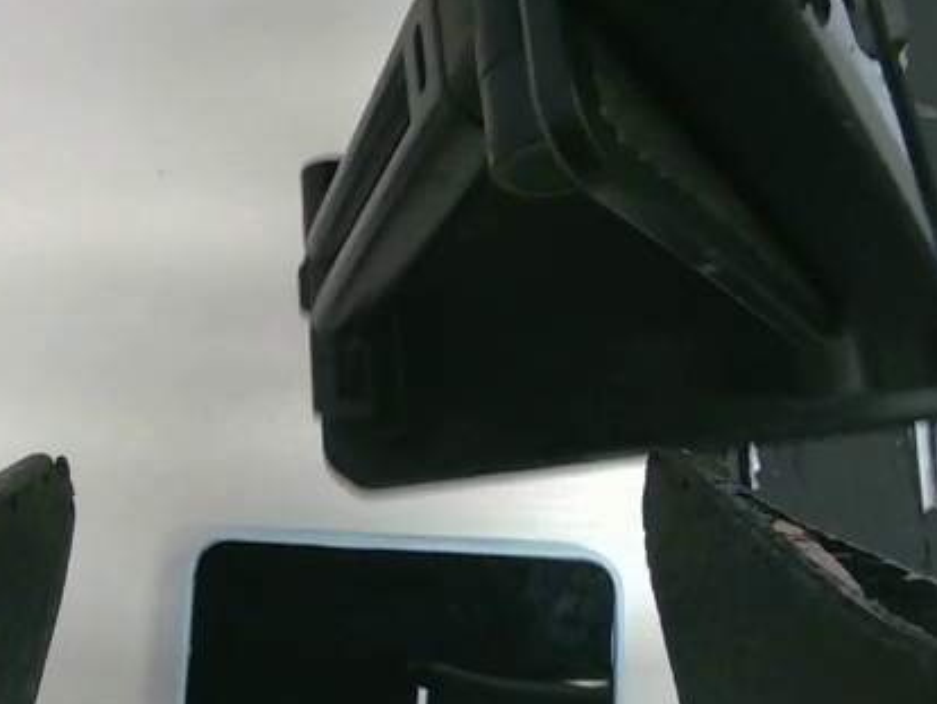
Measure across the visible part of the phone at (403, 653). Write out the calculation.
True size ≈ 14.8 cm
Edge pixels: (187, 646), (621, 661)
Size in pixels = √((621 - 187)² + (661 - 646)²) = 434 px
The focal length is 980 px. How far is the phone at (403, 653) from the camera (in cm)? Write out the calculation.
Depth = focal length × true size / size in pixels = 980 × 14.8 / 434 = 33.4 cm
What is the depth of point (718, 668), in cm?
11.7
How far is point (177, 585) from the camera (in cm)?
34.7
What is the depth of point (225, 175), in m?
0.378
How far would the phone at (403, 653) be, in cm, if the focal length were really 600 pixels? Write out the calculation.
Depth = focal length × true size / size in pixels = 600 × 14.8 / 434 = 20.5 cm
